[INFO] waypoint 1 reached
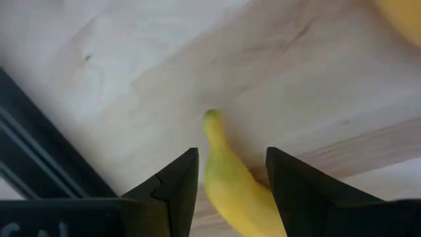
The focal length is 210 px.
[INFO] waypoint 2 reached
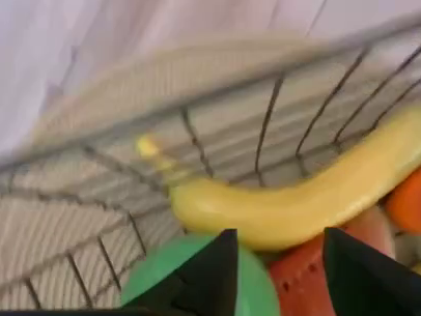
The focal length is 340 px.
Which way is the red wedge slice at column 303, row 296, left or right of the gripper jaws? Right
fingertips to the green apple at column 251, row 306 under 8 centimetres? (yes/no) Yes
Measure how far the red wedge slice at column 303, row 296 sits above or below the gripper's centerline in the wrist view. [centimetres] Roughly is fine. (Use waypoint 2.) 7 centimetres down
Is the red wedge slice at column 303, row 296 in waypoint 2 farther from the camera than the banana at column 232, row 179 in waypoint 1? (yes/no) Yes
